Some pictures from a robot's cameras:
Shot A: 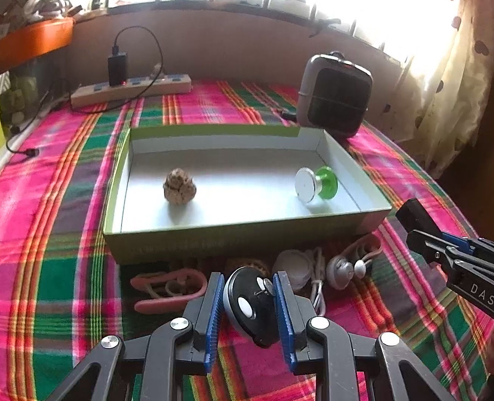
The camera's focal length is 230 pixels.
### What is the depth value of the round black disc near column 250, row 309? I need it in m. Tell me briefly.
Roughly 0.093 meters from the viewpoint.

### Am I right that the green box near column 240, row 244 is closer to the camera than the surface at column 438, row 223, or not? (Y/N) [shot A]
Y

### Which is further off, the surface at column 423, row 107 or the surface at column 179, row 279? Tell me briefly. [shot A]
The surface at column 423, row 107 is more distant.

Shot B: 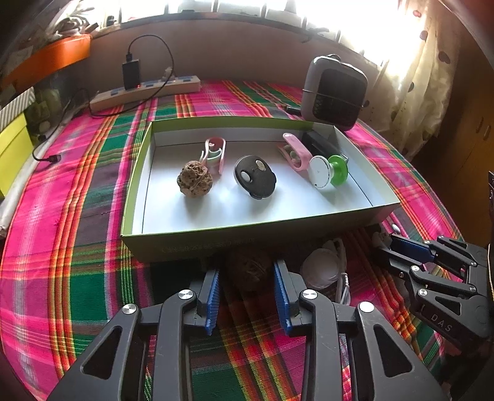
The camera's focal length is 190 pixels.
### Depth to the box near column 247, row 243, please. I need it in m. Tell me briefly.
Estimated at 0.122 meters.

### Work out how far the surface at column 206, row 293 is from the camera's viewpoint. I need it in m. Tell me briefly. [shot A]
Estimated at 0.093 meters.

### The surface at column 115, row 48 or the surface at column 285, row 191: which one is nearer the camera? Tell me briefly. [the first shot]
The surface at column 285, row 191 sits closer.

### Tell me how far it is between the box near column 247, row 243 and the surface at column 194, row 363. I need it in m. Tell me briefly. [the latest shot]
Close to 0.085 meters.

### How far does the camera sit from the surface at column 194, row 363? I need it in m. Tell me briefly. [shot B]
Roughly 0.083 meters from the viewpoint.

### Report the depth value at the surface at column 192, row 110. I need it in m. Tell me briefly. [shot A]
It's about 0.358 meters away.

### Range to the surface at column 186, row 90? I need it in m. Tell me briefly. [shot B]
Estimated at 0.333 meters.

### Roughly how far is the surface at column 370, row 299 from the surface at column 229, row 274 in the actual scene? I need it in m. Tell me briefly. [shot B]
About 0.119 meters apart.

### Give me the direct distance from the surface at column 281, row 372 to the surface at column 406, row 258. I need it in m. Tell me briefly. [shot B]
Best guess: 0.129 meters.

